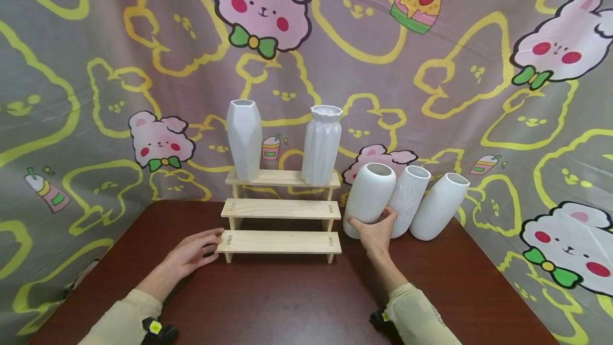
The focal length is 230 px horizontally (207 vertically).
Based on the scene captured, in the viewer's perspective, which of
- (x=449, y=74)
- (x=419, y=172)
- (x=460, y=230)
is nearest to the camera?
(x=449, y=74)

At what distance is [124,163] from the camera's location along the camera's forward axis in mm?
537

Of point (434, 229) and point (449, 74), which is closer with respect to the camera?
point (449, 74)

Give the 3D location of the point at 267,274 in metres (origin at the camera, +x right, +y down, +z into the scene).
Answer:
(-0.094, 0.273, 0.542)

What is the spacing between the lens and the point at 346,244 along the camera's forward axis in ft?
2.000

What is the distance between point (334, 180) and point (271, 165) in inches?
7.18

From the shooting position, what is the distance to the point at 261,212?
55.8 cm

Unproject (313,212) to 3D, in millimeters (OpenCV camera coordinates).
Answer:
(16, 111, 571)

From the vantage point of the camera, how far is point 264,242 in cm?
55.0

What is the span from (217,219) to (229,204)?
18.0 centimetres

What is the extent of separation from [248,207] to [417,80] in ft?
1.661

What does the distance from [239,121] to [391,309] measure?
497 mm

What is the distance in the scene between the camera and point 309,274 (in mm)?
547

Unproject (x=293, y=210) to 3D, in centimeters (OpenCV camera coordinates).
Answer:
(-3.3, 10.6, 57.1)

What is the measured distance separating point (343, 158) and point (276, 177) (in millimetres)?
190

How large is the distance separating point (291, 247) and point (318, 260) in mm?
95

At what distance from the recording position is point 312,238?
1.889 feet

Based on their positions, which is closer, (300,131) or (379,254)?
(379,254)

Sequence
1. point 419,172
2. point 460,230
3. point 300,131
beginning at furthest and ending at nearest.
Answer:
point 460,230, point 300,131, point 419,172

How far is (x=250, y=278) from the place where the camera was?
0.533 metres

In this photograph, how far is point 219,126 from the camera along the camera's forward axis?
0.585m

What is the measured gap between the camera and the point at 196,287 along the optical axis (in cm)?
50.3
